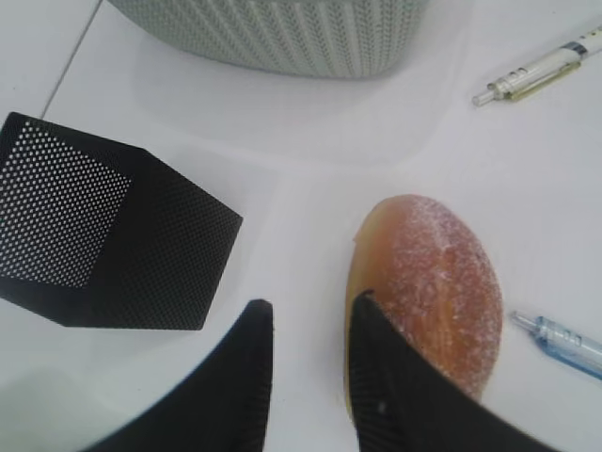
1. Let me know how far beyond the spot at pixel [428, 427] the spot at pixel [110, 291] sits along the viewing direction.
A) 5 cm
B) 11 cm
B) 11 cm
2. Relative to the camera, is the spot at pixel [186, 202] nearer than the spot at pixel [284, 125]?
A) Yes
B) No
A) Yes
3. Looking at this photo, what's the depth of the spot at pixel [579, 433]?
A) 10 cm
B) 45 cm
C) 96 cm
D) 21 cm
D) 21 cm
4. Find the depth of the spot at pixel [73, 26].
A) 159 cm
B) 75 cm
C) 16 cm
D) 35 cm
D) 35 cm
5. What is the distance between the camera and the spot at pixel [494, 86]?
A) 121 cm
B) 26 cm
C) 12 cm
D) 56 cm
B) 26 cm
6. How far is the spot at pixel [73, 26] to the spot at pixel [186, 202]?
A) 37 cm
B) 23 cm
B) 23 cm
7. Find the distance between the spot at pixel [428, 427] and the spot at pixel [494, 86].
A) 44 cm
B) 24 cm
B) 24 cm
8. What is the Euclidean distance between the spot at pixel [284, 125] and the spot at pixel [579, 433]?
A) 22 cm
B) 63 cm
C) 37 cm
A) 22 cm
